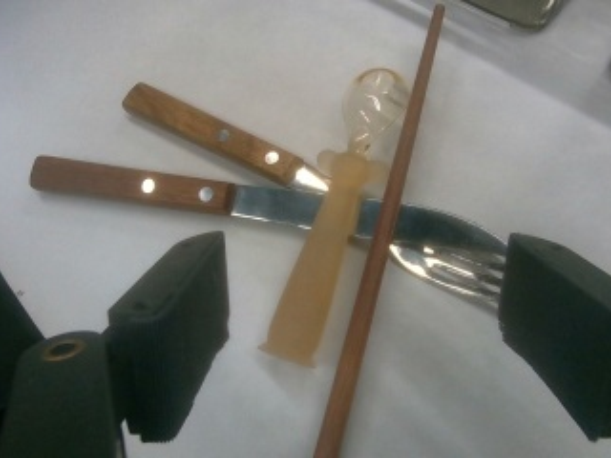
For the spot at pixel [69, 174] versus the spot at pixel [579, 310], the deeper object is the spot at pixel [69, 174].
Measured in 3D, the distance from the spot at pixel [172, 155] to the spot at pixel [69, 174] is 44mm.
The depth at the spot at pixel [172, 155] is 195mm.
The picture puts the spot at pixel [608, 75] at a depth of 173mm.
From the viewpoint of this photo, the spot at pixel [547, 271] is 79mm away.
